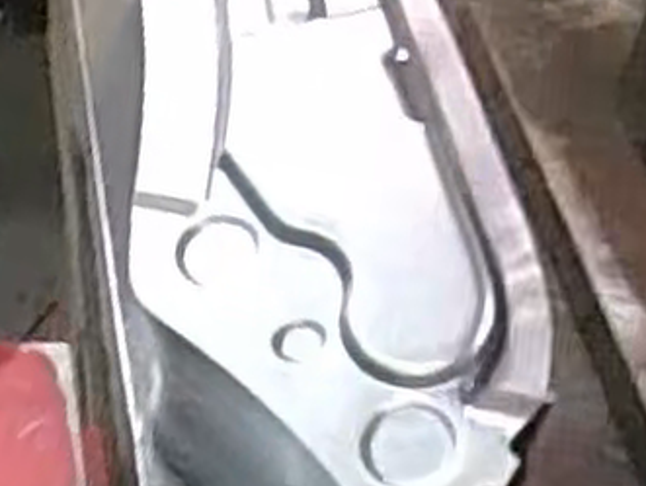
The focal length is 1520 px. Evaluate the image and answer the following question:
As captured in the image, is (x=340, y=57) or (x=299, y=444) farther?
(x=340, y=57)

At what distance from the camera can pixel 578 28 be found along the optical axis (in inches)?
32.10

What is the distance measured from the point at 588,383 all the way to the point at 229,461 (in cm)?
19.0

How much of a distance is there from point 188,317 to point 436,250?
0.088m

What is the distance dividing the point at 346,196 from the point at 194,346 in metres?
0.076

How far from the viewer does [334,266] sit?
0.526 metres

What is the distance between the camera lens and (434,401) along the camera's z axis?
19.58 inches

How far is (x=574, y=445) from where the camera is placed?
2.213ft

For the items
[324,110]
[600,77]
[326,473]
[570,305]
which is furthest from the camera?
[600,77]

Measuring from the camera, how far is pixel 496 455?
1.599 feet

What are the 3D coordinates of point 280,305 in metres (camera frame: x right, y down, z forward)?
(-0.015, 0.021, 0.521)

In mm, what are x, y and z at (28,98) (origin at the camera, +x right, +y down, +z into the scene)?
(-390, -190, 1983)

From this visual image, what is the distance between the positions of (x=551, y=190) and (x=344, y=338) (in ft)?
0.838

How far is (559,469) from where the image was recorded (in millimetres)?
674

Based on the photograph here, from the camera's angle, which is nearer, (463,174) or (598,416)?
(463,174)

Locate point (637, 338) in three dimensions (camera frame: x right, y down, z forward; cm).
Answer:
(13.6, 4.1, 68.0)

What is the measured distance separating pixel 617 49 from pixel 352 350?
321mm

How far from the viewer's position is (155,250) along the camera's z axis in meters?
0.551

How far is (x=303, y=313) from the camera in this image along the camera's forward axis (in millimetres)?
518

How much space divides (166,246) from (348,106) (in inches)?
3.35

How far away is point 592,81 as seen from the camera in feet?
2.580

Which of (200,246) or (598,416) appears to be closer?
(200,246)

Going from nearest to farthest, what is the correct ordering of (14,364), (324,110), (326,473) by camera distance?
(326,473), (324,110), (14,364)
